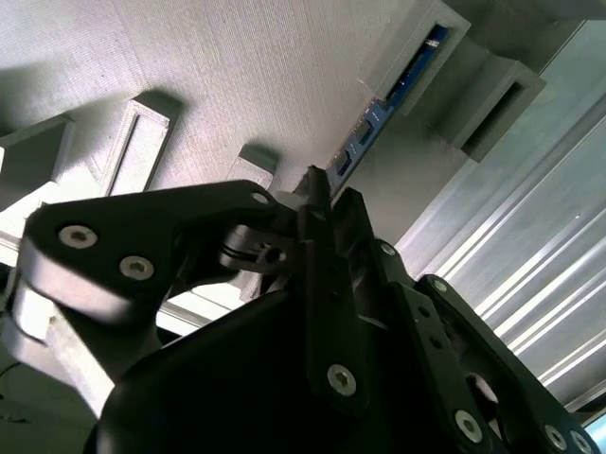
Give the depth of the point at 376,105 relative to the camera.
Around 14.6 cm
Give the depth of the fixture near 237,76 relative to the camera.
Around 15.2 cm
Give the depth of the point at 326,69 relative to the camera.
Around 15.1 cm
Give the depth of the point at 481,116 relative to the camera.
Around 13.6 cm
Give the depth of the point at 484,232 relative to the camera.
Around 19.5 cm
Give the depth of the point at 328,318 relative to the camera.
Around 8.1 cm
